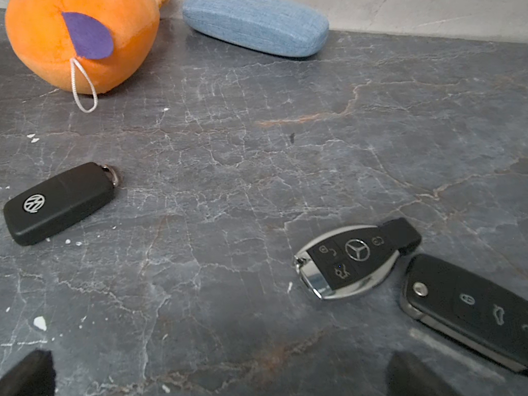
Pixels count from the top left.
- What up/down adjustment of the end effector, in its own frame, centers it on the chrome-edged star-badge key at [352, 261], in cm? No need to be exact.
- Go 3 centimeters down.
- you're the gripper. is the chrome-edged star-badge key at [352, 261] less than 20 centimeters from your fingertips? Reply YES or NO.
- YES.
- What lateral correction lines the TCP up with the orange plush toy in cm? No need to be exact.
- That's 10 centimeters left.
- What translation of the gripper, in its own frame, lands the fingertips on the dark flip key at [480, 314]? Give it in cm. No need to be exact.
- Go 12 centimeters right, 4 centimeters down and 5 centimeters forward.
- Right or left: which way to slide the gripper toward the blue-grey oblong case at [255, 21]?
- Pretty sure it's right.
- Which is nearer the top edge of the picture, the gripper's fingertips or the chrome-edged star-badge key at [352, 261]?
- The chrome-edged star-badge key at [352, 261] is closer to the top edge than the gripper's fingertips.
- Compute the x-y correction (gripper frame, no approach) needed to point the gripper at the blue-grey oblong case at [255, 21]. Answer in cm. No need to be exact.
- It's 3 centimeters right and 6 centimeters up.
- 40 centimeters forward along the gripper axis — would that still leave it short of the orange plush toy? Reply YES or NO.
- NO.
